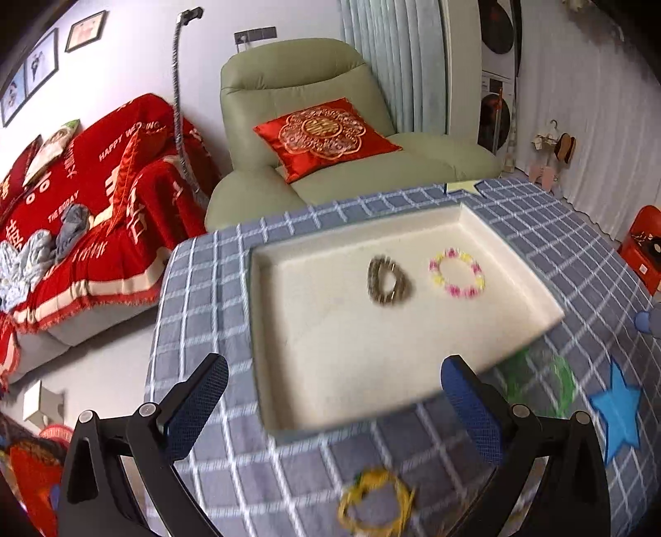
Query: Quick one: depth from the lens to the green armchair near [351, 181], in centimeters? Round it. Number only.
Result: 66
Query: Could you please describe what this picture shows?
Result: A black gripper reaches over a table with a grey checked cloth and a shallow cream tray holding two round bands, with furniture in the room behind.
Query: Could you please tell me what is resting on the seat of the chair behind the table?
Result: A red patterned cushion
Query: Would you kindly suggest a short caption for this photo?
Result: Gripper above a tabletop tray
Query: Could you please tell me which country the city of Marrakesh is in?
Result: Morocco
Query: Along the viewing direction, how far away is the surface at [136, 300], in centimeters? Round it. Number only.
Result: 70
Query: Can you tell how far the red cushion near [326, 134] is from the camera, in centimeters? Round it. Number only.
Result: 77
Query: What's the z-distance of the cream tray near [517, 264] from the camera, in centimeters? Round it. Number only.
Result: 23
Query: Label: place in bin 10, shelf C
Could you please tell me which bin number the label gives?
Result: Bin 10
